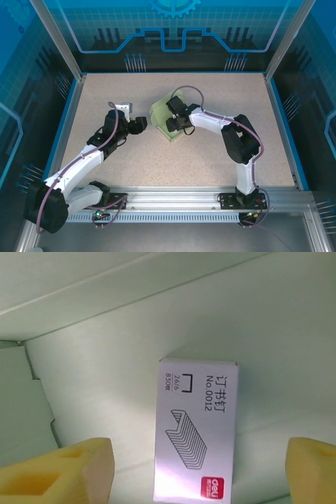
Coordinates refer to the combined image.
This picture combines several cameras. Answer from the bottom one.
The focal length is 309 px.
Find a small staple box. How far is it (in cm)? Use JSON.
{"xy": [196, 431], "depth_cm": 11.4}
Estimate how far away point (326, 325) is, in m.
0.126
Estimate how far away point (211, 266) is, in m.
0.120
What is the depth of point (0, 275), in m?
0.078
